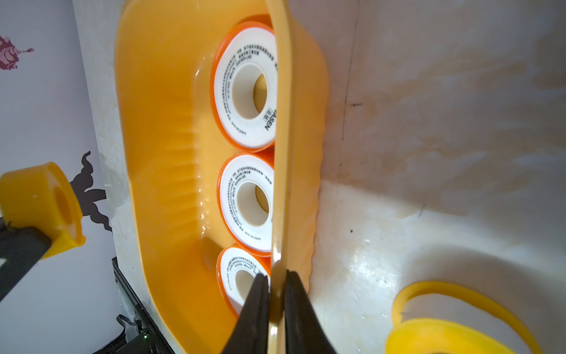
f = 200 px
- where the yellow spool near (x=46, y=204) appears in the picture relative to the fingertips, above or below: Above
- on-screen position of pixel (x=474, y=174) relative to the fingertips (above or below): Above
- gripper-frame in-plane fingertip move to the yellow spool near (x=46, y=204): Left: 0.137 m and up: 0.019 m
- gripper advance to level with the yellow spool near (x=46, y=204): 0.032 m
